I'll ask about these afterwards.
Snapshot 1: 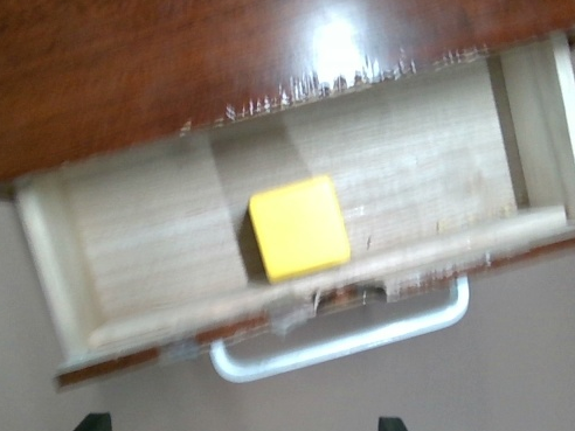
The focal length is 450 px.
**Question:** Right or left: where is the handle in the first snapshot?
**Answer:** right

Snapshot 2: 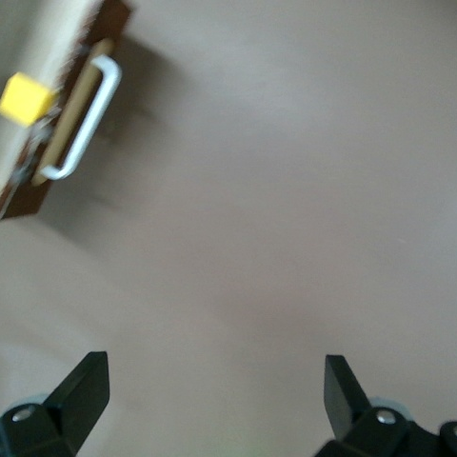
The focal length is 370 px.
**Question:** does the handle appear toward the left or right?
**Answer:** left

